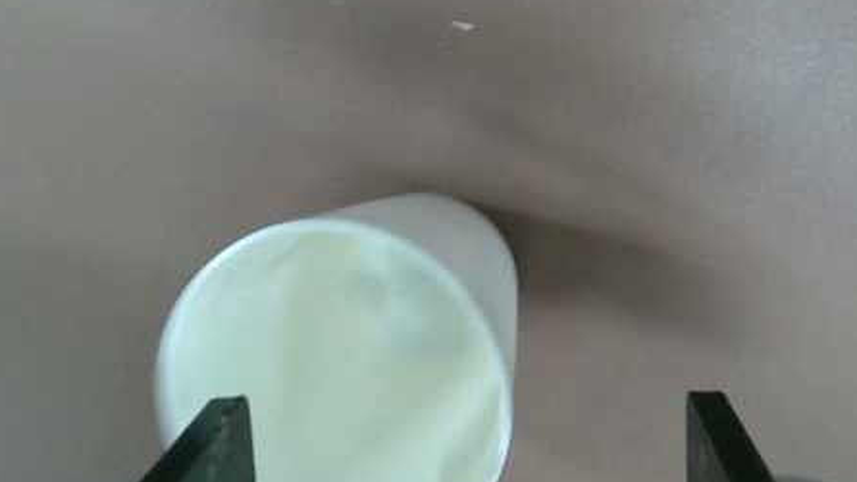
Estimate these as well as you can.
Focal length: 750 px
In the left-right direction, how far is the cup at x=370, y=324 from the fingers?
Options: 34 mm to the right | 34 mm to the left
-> 34 mm to the left
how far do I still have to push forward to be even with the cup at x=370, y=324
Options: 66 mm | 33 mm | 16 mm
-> 66 mm
